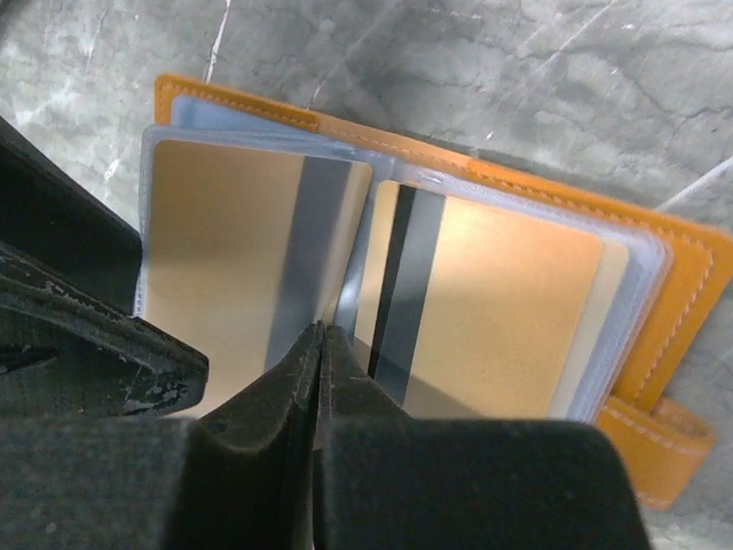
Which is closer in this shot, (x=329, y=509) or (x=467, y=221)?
(x=329, y=509)

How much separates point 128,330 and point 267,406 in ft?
0.10

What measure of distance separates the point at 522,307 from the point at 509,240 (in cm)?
1.6

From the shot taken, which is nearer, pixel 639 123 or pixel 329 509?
pixel 329 509

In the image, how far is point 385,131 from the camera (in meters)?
0.13

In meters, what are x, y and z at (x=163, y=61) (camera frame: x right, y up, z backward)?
(-0.065, 0.069, -0.155)

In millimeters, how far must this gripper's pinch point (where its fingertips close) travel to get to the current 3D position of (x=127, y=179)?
96

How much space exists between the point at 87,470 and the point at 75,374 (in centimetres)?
6.9

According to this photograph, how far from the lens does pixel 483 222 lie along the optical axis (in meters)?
0.12

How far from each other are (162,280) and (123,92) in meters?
0.07

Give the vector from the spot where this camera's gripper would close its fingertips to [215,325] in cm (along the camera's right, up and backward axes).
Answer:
(-3.6, 0.1, -1.1)

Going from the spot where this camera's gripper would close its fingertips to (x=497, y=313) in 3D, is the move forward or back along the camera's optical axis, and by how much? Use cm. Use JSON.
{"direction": "back", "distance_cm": 2.9}

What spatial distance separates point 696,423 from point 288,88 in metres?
0.14

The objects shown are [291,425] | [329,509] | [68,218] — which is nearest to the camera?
[329,509]

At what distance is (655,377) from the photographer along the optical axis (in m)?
0.11

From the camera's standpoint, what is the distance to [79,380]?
0.09 meters

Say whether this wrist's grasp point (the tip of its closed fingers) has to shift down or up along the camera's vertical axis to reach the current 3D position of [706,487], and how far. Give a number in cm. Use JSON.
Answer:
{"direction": "down", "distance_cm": 3.4}

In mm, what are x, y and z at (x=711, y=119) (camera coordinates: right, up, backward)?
(70, 32, -103)

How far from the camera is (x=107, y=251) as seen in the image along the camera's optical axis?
4.60 inches

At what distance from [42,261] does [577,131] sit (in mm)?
125

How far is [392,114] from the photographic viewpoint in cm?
13.0

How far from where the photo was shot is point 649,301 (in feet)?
0.35

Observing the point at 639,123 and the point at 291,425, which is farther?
the point at 639,123

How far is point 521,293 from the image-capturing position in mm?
116

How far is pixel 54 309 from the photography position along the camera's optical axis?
78 mm

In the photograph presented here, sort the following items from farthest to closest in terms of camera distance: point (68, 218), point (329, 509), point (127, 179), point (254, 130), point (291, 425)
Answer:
1. point (127, 179)
2. point (254, 130)
3. point (68, 218)
4. point (291, 425)
5. point (329, 509)

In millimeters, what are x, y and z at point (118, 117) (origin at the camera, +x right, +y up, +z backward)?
(-88, 56, -170)
